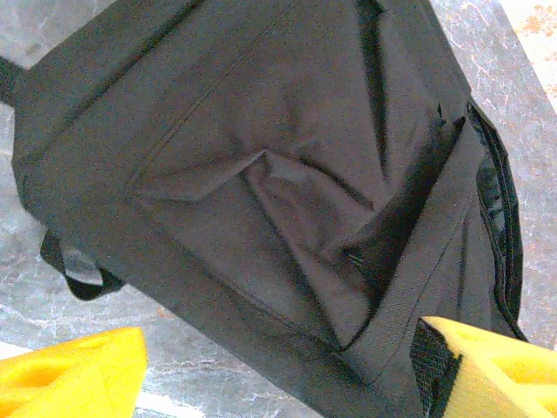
Q1. Given point 301,118 and point 163,265, return the one farther from the camera.
A) point 163,265
B) point 301,118
A1. B)

Q2. Given point 310,38 and point 191,210, return the one farther from the camera.
A) point 191,210
B) point 310,38
A2. B)

Q3. Given point 14,46 and point 338,310, return the one farther from the camera.
A) point 338,310
B) point 14,46
A3. B)

Q4. What distance separates point 359,193 from the camera?
A) 110 millimeters
B) 63 millimeters
C) 37 millimeters
D) 190 millimeters
A4. D)

Q5. Distance between point 359,193 and point 301,118 please
A) 52 millimeters
B) 26 millimeters
C) 37 millimeters
D) 74 millimeters
A5. A)

